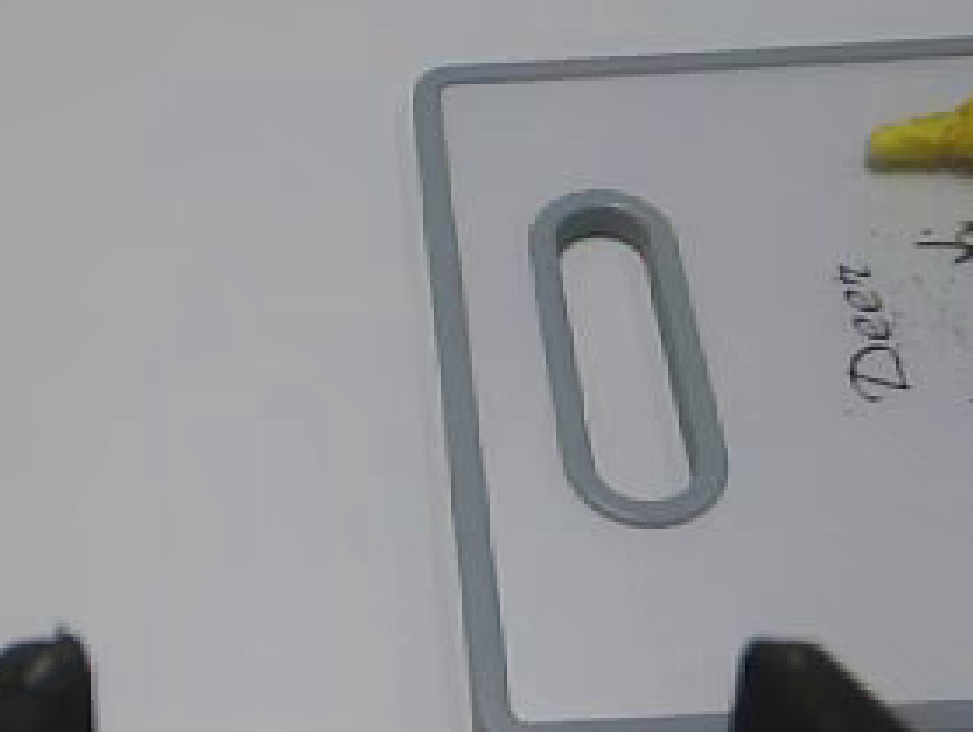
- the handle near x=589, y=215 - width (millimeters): 40
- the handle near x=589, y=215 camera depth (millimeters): 472
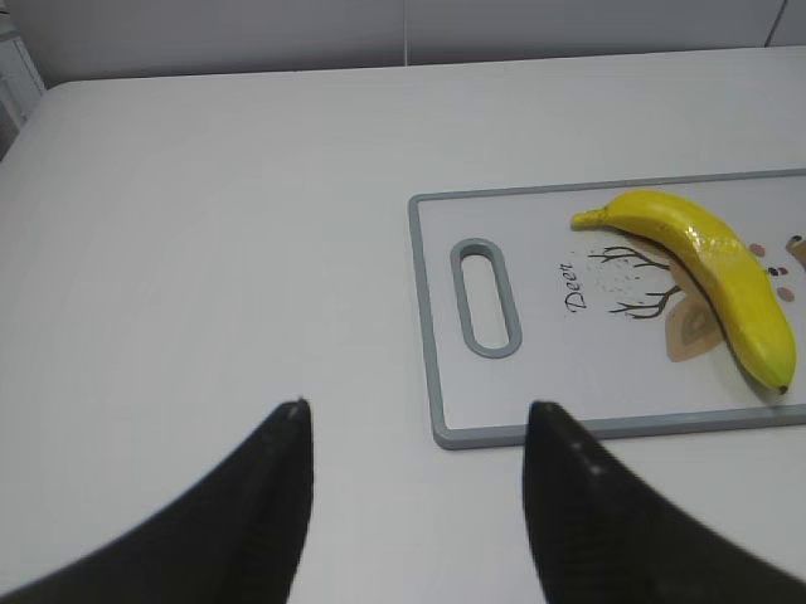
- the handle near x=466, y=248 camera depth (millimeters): 472
